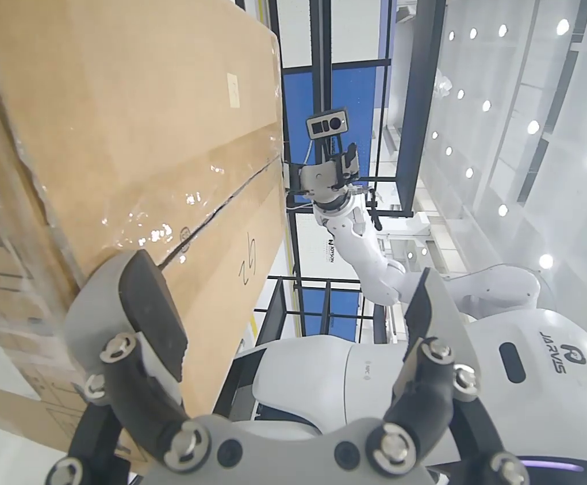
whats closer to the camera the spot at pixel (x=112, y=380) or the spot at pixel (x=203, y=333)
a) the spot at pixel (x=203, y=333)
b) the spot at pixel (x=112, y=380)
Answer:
b
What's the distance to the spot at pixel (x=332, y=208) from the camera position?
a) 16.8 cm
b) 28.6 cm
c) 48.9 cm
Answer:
c
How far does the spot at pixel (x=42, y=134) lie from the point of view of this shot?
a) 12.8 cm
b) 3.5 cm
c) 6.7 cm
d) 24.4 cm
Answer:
c
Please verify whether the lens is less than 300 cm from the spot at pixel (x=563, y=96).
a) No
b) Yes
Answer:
a
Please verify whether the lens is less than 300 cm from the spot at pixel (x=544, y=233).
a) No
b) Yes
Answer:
a
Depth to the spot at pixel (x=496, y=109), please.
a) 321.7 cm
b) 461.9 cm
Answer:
b
